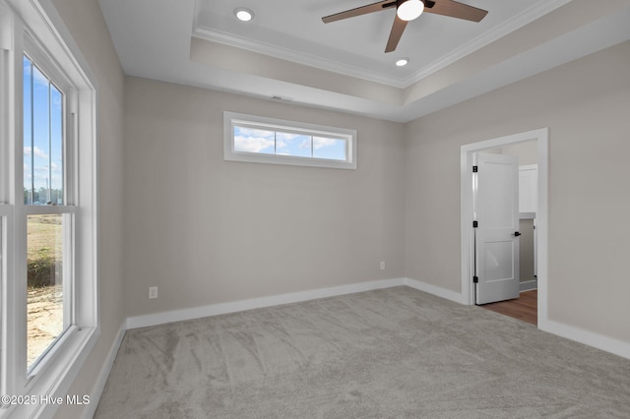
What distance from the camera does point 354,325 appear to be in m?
3.31

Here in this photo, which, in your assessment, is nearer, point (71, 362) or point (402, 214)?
point (71, 362)

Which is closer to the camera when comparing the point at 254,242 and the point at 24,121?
the point at 24,121

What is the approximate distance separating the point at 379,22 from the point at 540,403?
3199 millimetres

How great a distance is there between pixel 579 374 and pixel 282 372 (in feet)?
7.31

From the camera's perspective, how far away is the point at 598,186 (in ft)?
9.08

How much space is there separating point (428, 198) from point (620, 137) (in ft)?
7.24

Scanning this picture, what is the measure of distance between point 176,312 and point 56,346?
1918mm

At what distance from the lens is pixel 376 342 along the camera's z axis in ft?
9.43

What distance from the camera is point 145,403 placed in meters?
1.98

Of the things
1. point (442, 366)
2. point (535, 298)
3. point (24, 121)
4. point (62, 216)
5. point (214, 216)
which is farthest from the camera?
point (535, 298)

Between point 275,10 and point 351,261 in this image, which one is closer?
point 275,10

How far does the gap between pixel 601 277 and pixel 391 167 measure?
2.84 metres

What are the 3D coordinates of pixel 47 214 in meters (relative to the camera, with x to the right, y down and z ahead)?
(-1.33, 0.03, 1.54)

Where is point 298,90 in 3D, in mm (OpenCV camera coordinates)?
(-191, -1391, 3631)

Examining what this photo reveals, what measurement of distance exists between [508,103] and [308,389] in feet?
11.8

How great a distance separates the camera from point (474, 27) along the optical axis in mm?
2912

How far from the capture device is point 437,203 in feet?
14.6

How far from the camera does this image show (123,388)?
2146 mm

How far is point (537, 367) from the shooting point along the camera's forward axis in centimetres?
242

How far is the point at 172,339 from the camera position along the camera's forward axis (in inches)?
115

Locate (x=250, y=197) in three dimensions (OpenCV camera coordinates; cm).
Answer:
(-80, -15, 383)

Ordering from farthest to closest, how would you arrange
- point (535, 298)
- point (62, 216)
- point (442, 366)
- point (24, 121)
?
1. point (535, 298)
2. point (442, 366)
3. point (62, 216)
4. point (24, 121)
